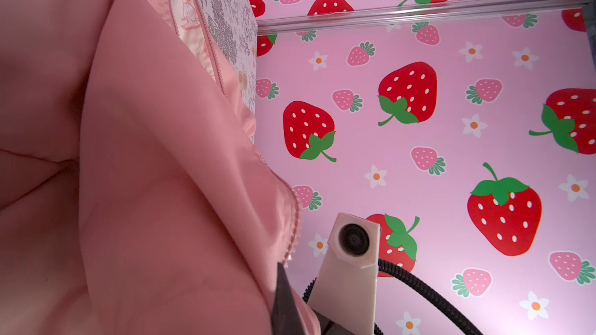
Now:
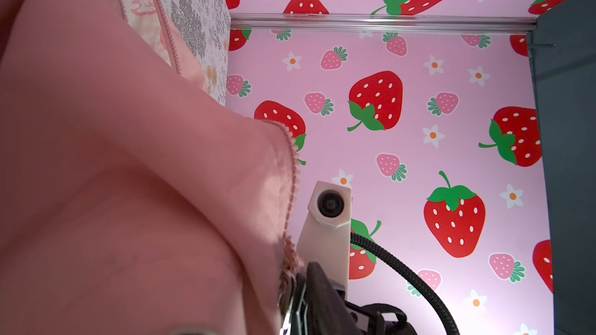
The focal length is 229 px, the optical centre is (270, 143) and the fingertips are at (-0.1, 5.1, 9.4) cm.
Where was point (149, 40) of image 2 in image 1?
[195, 51]
